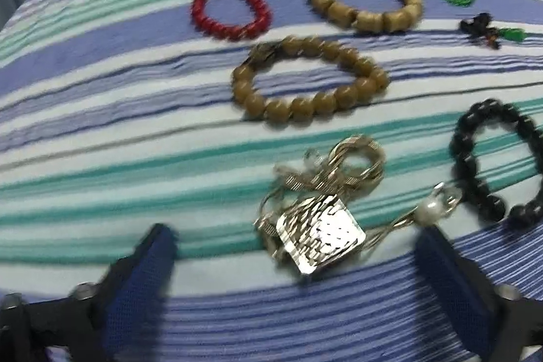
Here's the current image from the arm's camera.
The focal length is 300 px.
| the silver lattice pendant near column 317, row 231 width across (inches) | 1.1 |
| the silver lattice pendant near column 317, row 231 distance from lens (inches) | 4.3 |
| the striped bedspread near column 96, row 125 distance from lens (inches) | 5.7 |
